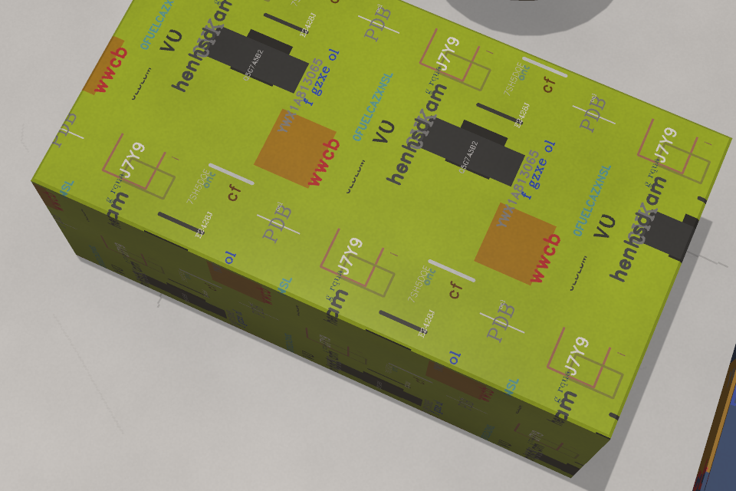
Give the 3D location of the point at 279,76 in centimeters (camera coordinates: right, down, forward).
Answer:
(-2.3, -4.4, 37.1)

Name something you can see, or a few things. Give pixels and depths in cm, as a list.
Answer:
- box (390,204): 36.0 cm

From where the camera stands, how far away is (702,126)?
36.8 cm

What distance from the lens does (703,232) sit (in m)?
0.428

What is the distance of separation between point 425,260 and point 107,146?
8.7cm

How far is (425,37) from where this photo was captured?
0.375 metres

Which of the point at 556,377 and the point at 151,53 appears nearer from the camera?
the point at 556,377

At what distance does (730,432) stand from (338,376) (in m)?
0.112

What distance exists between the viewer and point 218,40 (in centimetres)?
37.4

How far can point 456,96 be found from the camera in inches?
14.55

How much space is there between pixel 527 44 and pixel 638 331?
0.128 meters

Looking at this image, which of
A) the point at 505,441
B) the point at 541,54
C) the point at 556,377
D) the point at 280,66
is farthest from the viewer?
the point at 541,54

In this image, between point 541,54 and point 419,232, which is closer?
point 419,232

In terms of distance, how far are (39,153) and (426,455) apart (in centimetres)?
14.9

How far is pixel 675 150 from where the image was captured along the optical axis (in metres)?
0.366

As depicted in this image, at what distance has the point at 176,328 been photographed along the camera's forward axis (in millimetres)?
417

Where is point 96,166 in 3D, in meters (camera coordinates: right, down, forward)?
(-0.069, -0.020, 0.362)

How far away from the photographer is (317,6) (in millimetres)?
377
